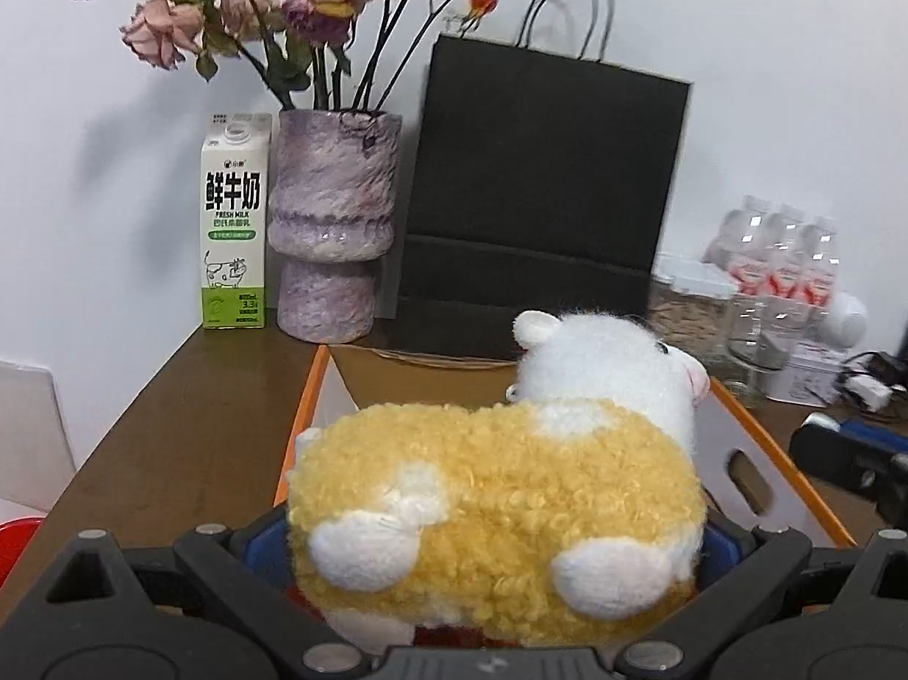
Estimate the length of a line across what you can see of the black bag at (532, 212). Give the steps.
True size ≈ 25.0 cm
Endpoints: (411, 189), (658, 236)
Size in the image = √((658 - 411)² + (236 - 189)²) = 251 px
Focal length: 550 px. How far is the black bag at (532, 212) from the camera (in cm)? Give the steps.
Depth = focal length · true size / size in the image = 550 · 25.0 / 251 = 54.8 cm
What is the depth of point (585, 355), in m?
0.151
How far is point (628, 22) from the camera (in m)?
0.536
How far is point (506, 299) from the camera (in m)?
0.557
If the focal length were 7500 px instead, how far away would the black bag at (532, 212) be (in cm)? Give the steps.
Depth = focal length · true size / size in the image = 7500 · 25.0 / 251 = 747.0 cm
